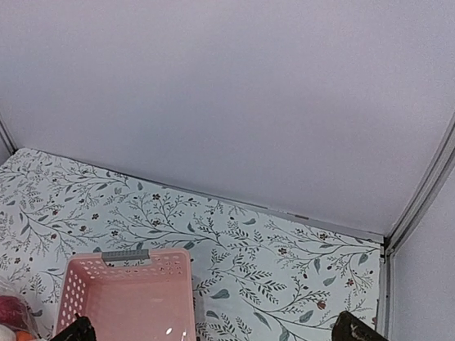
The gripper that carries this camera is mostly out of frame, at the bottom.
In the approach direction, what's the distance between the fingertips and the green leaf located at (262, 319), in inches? about 8.8 in
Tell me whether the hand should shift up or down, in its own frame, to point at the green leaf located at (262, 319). down
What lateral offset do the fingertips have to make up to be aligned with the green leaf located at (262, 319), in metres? right: 0.084 m
